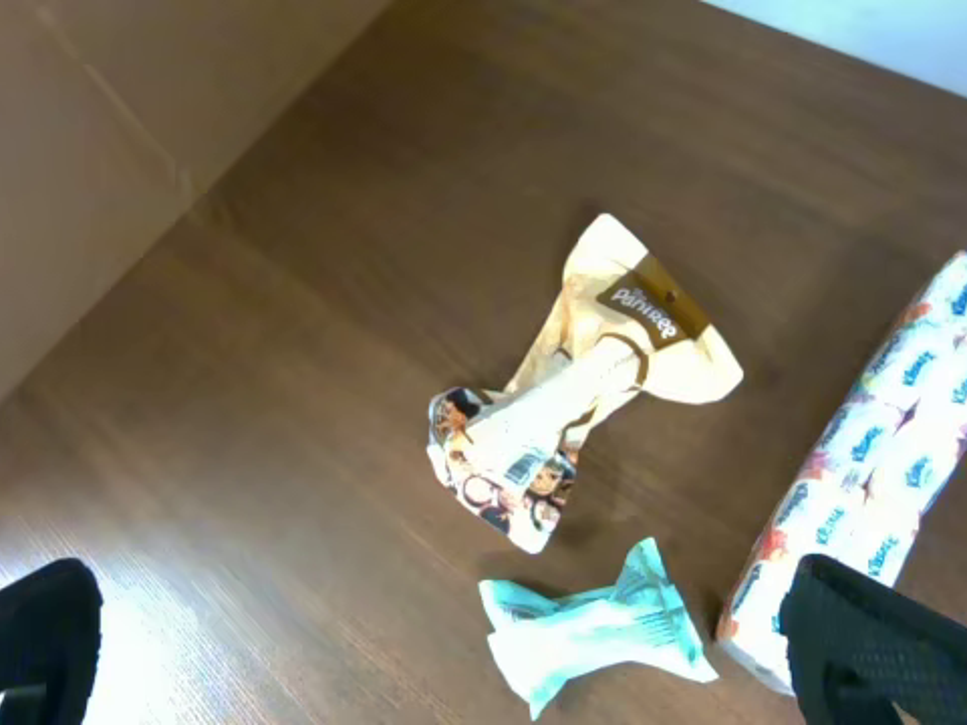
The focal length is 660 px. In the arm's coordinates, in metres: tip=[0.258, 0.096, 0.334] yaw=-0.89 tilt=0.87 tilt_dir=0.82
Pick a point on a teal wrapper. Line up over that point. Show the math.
Teal wrapper: pixel (597, 637)
Spot straight below the gripper: (546, 633)
Error right in the picture ≈ 0.029 m
Error up in the picture ≈ -0.001 m
Picture right, in the arm's axes = (cos(yaw), sin(yaw)) = (cos(-0.89), sin(-0.89)) = (0.629, -0.777)
Picture up, in the arm's axes = (-sin(yaw), cos(yaw)) = (0.777, 0.629)
Move = error right × picture right + error up × picture up = 0.029 × (0.629, -0.777) + (-0.001) × (0.777, 0.629) = (0.017, -0.023) m
New position = tip + move = (0.258, 0.096) + (0.017, -0.023) = (0.275, 0.073) m
Distance to move = √(0.017² + (-0.023)²) = 0.029 m
Already lined up (within 0.02 m)? 0.029 ≥ 0.02, so no
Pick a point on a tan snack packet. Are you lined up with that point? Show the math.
Tan snack packet: pixel (597, 373)
Spot straight below the gripper: (546, 633)
Error right in the picture ≈ 0.039 m
Error up in the picture ≈ 0.159 m
Picture right, in the arm's axes = (cos(yaw), sin(yaw)) = (cos(-0.89), sin(-0.89)) = (0.629, -0.777)
Picture up, in the arm's axes = (-sin(yaw), cos(yaw)) = (0.777, 0.629)
Move = error right × picture right + error up × picture up = 0.039 × (0.629, -0.777) + 0.159 × (0.777, 0.629) = (0.148, 0.070) m
New position = tip + move = (0.258, 0.096) + (0.148, 0.070) = (0.406, 0.166) m
Distance to move = √(0.148² + 0.070²) = 0.164 m
Lined up (within 0.02 m)? 0.164 ≥ 0.02, so no
